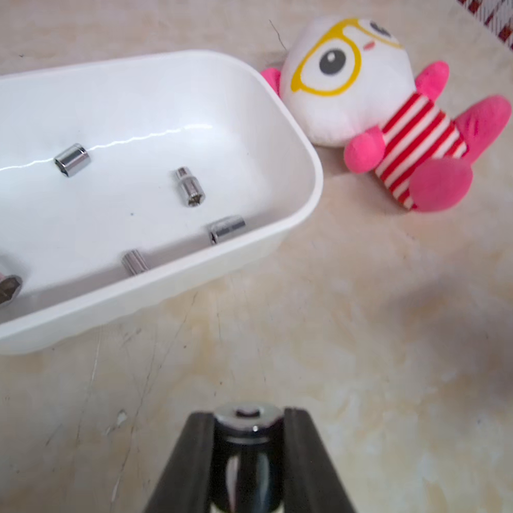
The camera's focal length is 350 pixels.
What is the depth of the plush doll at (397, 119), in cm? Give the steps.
Physical size ≈ 18.2 cm
Edges: (287, 54), (472, 163)
Size in pixels = √((472 − 287)² + (163 − 54)²) = 215 px
Depth = focal length × physical size ÷ size in pixels = 350 × 18.2 ÷ 215 = 29.6 cm
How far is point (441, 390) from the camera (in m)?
0.241
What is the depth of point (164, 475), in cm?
7.0
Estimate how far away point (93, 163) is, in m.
0.281
